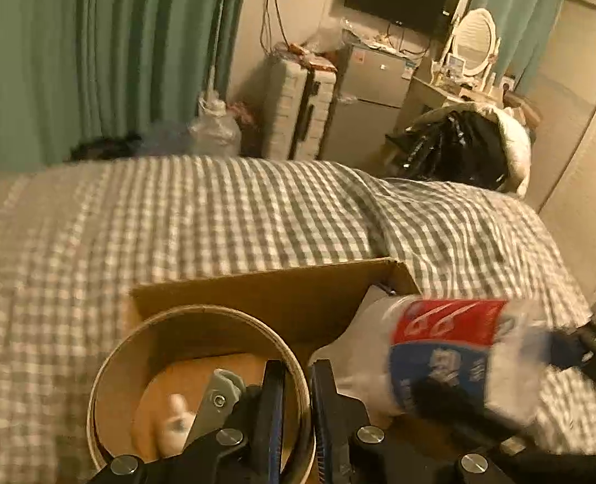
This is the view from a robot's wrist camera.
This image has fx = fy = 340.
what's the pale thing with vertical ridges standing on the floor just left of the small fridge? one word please suitcase
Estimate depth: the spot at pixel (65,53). approximately 50.7 in
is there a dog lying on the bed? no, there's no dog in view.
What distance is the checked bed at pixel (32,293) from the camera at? approximately 11.0 in
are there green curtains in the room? yes, there are
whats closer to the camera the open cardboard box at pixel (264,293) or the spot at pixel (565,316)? the open cardboard box at pixel (264,293)
